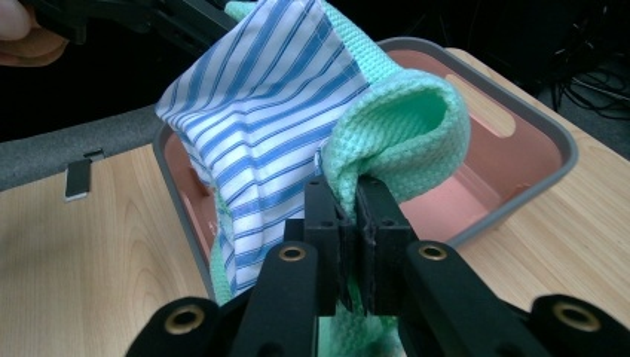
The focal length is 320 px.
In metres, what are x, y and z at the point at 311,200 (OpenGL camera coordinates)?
(-0.001, -0.006, -0.088)

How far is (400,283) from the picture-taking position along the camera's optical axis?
75 millimetres

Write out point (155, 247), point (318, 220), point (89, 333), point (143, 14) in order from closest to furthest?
point (318, 220)
point (143, 14)
point (89, 333)
point (155, 247)

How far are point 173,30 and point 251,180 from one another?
7.6 centimetres

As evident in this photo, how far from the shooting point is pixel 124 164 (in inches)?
13.17

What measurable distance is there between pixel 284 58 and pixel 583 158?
0.372 m

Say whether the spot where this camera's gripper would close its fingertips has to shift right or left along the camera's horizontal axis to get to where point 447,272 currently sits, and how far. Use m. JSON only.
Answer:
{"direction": "right", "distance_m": 0.017}

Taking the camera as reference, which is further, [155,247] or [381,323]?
[155,247]

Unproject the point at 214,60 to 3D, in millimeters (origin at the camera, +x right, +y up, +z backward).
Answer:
(-33, 40, -107)

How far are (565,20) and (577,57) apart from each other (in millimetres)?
347

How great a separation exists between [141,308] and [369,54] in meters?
0.248

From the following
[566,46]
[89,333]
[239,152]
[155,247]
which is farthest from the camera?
[566,46]

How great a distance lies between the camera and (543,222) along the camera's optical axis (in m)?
0.289

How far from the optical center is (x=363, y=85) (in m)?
0.103

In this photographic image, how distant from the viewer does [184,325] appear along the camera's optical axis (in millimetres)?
55

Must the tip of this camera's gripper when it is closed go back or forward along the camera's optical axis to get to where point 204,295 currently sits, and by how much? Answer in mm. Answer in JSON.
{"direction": "forward", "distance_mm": 137}

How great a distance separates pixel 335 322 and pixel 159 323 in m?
0.046

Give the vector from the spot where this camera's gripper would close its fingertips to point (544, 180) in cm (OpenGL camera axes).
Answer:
(13.9, 0.7, -9.3)

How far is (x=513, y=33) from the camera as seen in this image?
4.166ft

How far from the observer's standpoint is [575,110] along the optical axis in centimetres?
138.6

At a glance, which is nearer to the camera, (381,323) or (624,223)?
(381,323)

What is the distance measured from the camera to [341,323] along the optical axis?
3.36 inches

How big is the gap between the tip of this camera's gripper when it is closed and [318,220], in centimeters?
3.5

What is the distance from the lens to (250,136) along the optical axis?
10.7 centimetres

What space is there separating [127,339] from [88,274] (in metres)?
0.069

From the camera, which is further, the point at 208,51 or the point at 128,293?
the point at 128,293

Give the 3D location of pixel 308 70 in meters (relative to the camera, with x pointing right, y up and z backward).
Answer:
(-0.002, 0.036, -0.107)
